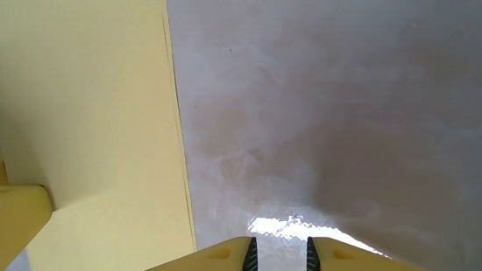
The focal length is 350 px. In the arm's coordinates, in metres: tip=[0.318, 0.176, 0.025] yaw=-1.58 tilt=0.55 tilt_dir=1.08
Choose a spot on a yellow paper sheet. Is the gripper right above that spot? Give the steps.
Yellow paper sheet: at (90, 128)
Spot straight below the gripper: (307, 227)
Error right in the picture ≈ -0.099 m
Error up in the picture ≈ 0.022 m
Picture right, in the arm's axes = (cos(yaw), sin(yaw)) = (cos(-1.58), sin(-1.58)) = (-0.009, -1.000)
Picture up, in the arm's axes = (-sin(yaw), cos(yaw)) = (1.000, -0.009)
Move = error right × picture right + error up × picture up = -0.099 × (-0.009, -1.000) + 0.022 × (1.000, -0.009) = (0.023, 0.099) m
Goal = tip + move = (0.318, 0.176) + (0.023, 0.099) = (0.341, 0.275) m
Length of the move = √(0.023² + 0.099²) = 0.102 m
Lined up (within 0.02 m)? 0.102 ≥ 0.02, so no
